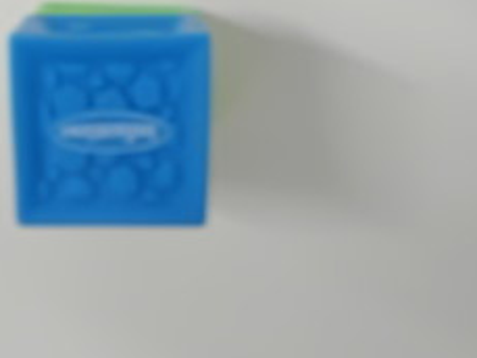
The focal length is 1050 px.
Can I get the width of the blue cube at pixel x=111, y=90?
Something like 0.052 m.

